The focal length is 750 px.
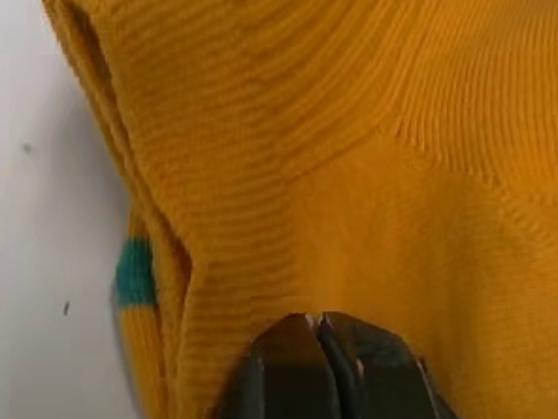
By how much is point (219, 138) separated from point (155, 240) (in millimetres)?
14

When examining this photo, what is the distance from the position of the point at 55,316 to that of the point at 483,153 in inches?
2.64

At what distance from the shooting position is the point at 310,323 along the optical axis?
85 millimetres

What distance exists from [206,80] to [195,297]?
0.026 metres

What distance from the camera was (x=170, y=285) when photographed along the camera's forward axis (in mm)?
87

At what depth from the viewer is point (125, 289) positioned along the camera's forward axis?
4.18 inches

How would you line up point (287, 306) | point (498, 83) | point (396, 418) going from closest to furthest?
point (396, 418)
point (287, 306)
point (498, 83)

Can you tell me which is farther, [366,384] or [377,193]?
[377,193]

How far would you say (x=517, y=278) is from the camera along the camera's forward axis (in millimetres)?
100

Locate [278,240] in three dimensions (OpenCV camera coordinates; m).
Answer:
(0.000, 0.004, 0.094)

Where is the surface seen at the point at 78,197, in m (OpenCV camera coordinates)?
(-0.031, -0.002, 0.115)

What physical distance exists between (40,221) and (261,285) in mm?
42

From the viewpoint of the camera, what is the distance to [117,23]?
3.12 inches

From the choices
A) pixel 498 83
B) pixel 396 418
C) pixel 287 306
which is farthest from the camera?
pixel 498 83

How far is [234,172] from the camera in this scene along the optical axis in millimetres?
91

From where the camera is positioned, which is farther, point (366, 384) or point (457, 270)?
point (457, 270)

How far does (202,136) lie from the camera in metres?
0.089

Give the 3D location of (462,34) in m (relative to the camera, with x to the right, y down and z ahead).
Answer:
(0.029, -0.028, 0.122)

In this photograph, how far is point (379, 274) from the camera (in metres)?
0.102

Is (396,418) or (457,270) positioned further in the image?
(457,270)

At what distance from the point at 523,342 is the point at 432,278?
0.048 ft

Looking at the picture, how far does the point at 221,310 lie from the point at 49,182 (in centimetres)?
4.5

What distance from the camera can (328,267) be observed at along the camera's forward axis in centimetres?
9.9
